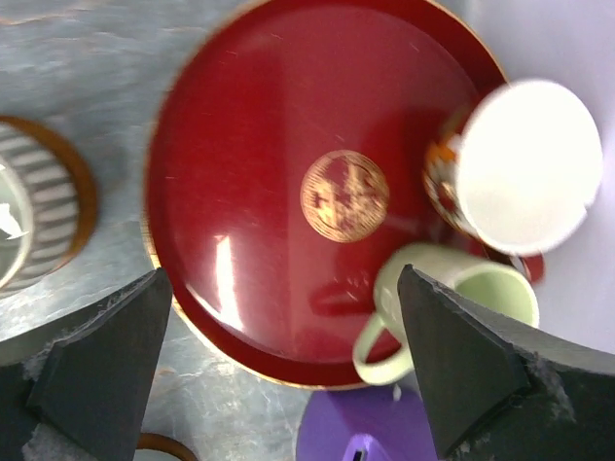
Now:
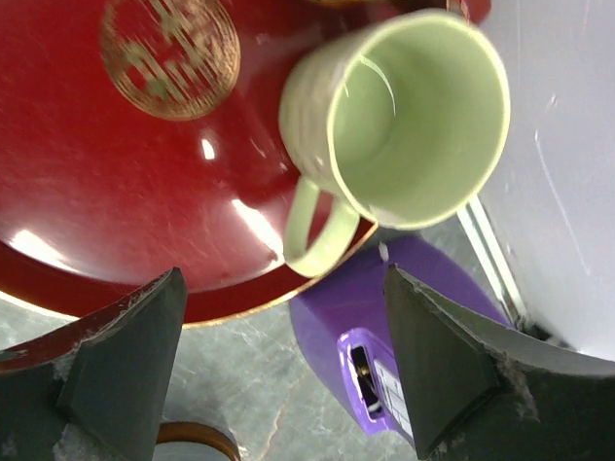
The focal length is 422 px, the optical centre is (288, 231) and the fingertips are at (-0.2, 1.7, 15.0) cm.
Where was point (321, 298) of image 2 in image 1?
[343, 402]
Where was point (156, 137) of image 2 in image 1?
[304, 238]
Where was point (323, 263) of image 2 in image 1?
[380, 378]
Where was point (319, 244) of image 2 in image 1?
[383, 364]
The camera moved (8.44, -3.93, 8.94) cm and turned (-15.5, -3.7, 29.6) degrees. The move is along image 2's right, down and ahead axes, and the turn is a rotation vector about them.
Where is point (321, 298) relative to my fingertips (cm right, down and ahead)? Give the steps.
Match in image 1: (343, 402)
Lens distortion: small
Without the rotation = (343, 402) rotated by (15.5, 3.7, -29.6) degrees = (412, 233)
Disparity in x = 412 − 321 = 91 px
Pixels from centre = 412 − 288 = 124 px
Depth = (focal length × move right − pixels from centre × move ahead) / disparity = (422 × 8.44 − 124 × 8.94) / 91 = (3561.68 − 1108.56) / 91 = 2453.12 / 91 = 27.0 cm
Right of the camera = (x − centre x) × depth / focal length = (321 − 288) × 27.0 / 422 = 2.1 cm
Down from the camera = (y − centre y) × depth / focal length = (298 − 231) × 27.0 / 422 = 4.3 cm
From the fingertips = (right, down, depth) − fingertips = (2.1, 4.3, 27.0) − (-0.2, 1.7, 15.0) = (2.3, 2.6, 12.0) cm
Between the fingers? no
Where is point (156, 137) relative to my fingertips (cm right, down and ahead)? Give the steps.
Match in image 1: (304, 238)
Lens distortion: small
Without the rotation = (304, 238) rotated by (15.5, 3.7, -29.6) degrees = (303, 110)
Disparity in x = 303 − 156 = 147 px
Pixels from centre = 303 − 288 = 15 px
Depth = (focal length × move right − pixels from centre × move ahead) / disparity = (422 × 8.44 − 15 × 8.94) / 147 = (3561.68 − 134.1) / 147 = 3427.58 / 147 = 23.3 cm
Right of the camera = (x − centre x) × depth / focal length = (156 − 288) × 23.3 / 422 = -7.3 cm
Down from the camera = (y − centre y) × depth / focal length = (137 − 231) × 23.3 / 422 = -5.2 cm
From the fingertips = (right, down, depth) − fingertips = (-7.3, -5.2, 23.3) − (-0.2, 1.7, 15.0) = (-7.1, -6.9, 8.3) cm
Between the fingers? no
